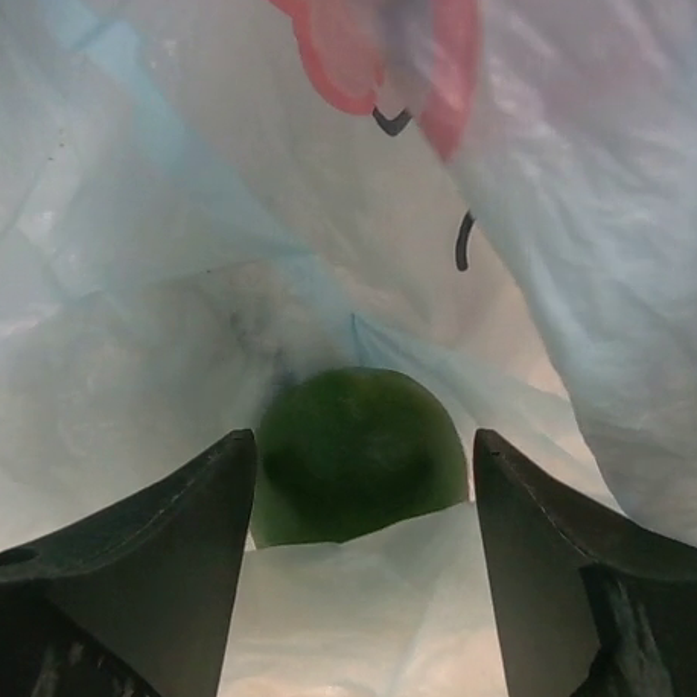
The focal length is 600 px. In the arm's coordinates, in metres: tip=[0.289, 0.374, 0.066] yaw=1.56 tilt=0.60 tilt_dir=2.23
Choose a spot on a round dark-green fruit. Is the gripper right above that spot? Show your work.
Round dark-green fruit: pixel (359, 452)
Where the gripper would land: (337, 413)
Error right in the picture ≈ 0.002 m
Error up in the picture ≈ -0.008 m
Picture right, in the arm's axes = (cos(yaw), sin(yaw)) = (cos(1.56), sin(1.56)) = (0.011, 1.000)
Picture up, in the arm's axes = (-sin(yaw), cos(yaw)) = (-1.000, 0.011)
Move = error right · picture right + error up · picture up = 0.002 · (0.011, 1.000) + (-0.008) · (-1.000, 0.011) = (0.008, 0.002) m
Goal = tip + move = (0.289, 0.374) + (0.008, 0.002) = (0.297, 0.376) m
Distance to move = √(0.008² + 0.002²) = 0.008 m
Lined up (within 0.02 m)? 0.008 < 0.02, so yes
